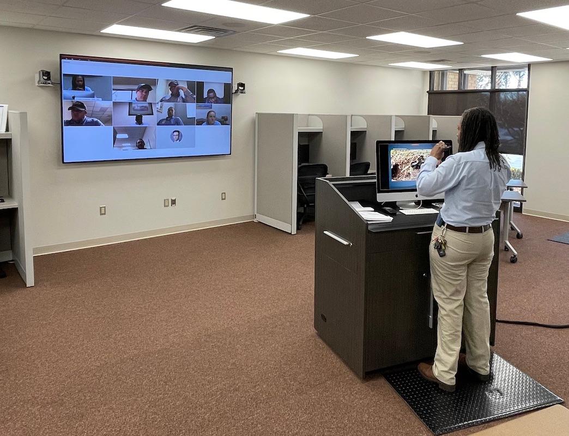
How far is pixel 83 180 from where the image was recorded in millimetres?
5094

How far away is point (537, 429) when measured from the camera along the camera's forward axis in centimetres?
125

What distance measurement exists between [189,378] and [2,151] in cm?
300

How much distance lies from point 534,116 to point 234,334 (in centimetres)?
564

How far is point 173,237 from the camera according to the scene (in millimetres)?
5660

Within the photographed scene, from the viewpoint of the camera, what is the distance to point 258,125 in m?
6.29

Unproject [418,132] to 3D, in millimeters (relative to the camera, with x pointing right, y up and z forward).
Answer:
(1845, 1183, 7020)

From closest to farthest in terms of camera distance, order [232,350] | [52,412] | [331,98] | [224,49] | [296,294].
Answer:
1. [52,412]
2. [232,350]
3. [296,294]
4. [224,49]
5. [331,98]

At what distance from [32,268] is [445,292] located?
319 cm

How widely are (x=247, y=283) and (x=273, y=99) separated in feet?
10.1

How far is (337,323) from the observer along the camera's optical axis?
2.83 m

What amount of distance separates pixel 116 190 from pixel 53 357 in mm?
2713

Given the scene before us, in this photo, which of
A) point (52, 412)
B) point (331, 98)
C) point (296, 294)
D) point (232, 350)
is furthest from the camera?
point (331, 98)

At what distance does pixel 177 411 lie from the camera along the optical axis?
235 centimetres

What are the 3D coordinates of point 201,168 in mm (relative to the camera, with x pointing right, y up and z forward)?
(-968, 585, 5969)

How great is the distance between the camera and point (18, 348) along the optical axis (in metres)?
2.99

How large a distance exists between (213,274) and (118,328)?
4.03 ft

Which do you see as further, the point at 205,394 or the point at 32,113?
the point at 32,113

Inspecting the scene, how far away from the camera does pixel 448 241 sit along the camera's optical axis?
2.33 m

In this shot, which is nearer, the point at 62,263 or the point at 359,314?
the point at 359,314

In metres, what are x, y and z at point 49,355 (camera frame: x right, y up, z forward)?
(-1.35, -0.79, 2.92)

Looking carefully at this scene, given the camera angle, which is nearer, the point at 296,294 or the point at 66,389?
the point at 66,389

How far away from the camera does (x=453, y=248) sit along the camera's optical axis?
2.31 meters
